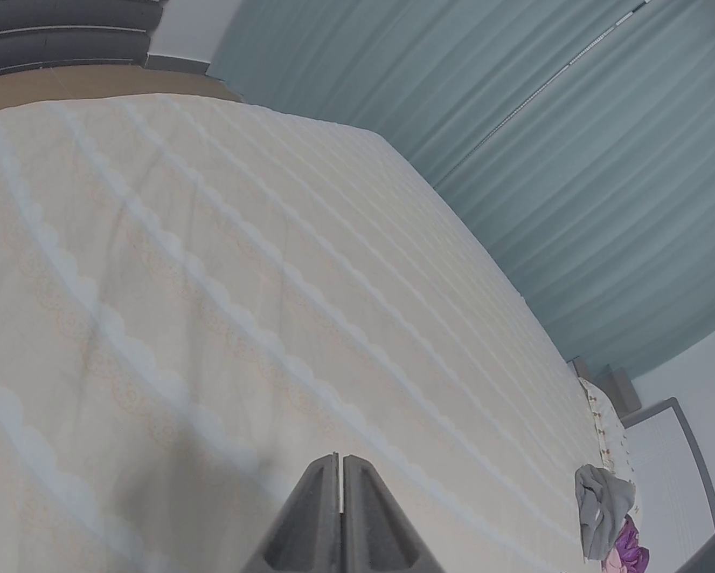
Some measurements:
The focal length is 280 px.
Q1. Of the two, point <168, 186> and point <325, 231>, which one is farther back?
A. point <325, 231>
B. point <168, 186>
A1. A. point <325, 231>

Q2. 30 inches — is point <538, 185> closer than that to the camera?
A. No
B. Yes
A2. A. No

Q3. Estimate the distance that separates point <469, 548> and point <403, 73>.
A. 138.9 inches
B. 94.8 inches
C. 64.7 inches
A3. C. 64.7 inches

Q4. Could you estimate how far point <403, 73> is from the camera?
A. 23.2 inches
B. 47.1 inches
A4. B. 47.1 inches

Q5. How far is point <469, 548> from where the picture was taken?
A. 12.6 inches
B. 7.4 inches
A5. B. 7.4 inches

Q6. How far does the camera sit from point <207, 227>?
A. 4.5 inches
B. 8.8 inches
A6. B. 8.8 inches

